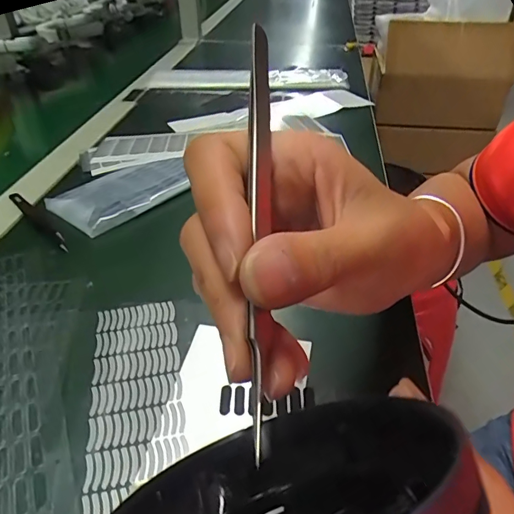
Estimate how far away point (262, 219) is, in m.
0.14
